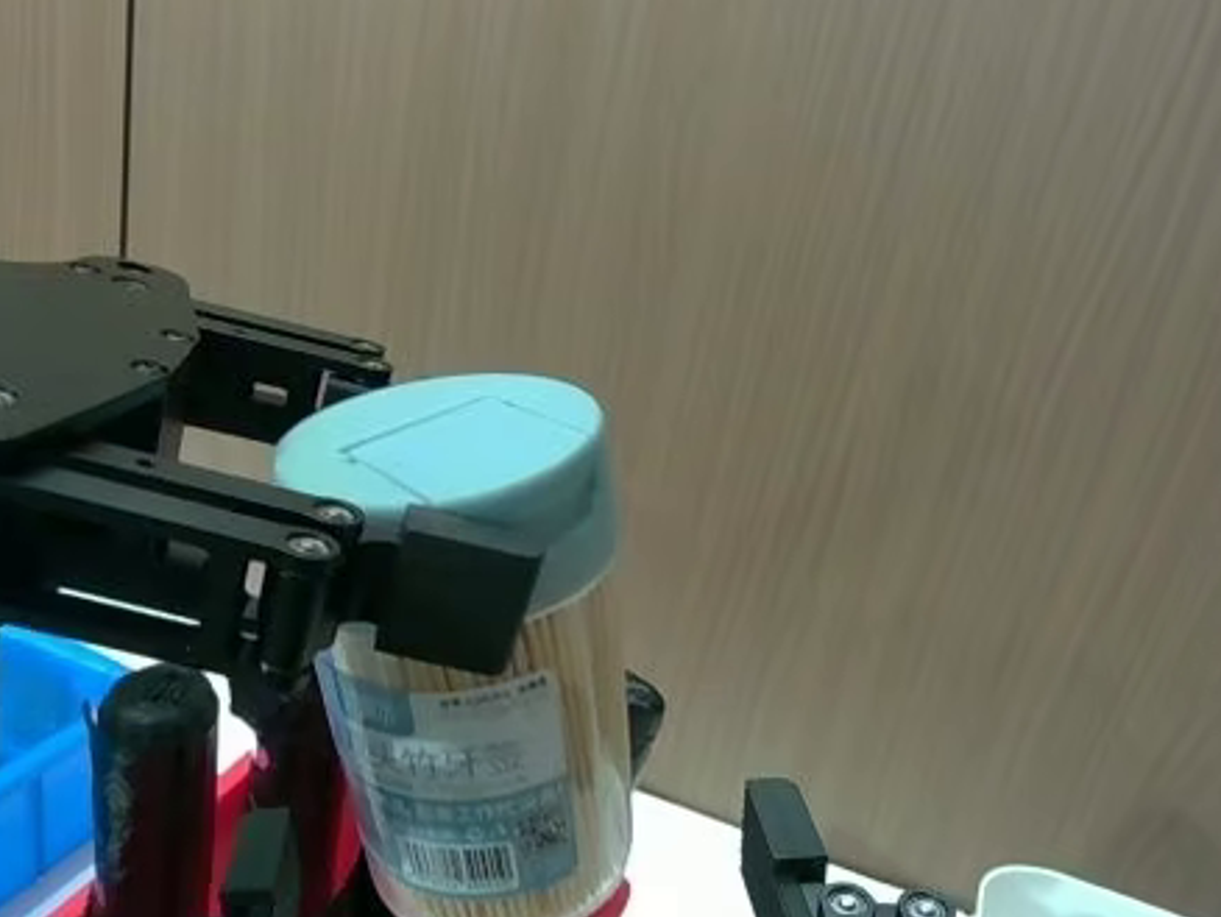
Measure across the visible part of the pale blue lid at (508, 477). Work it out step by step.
Actual span ≈ 4.6 cm
Opposite edges: (344, 401), (617, 528)
Span in pixels = √((617 − 344)² + (528 − 401)²) = 301 px
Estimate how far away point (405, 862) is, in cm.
17.0
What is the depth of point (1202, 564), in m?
0.48
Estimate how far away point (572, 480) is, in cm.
14.5
